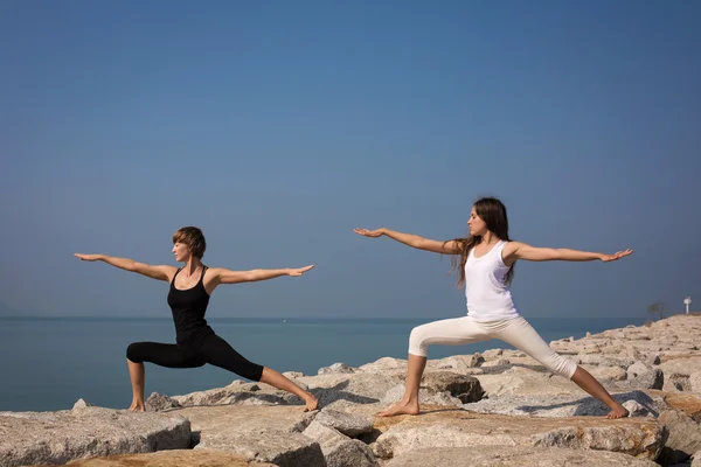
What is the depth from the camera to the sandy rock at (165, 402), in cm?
851.6
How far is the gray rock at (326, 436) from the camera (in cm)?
598.0
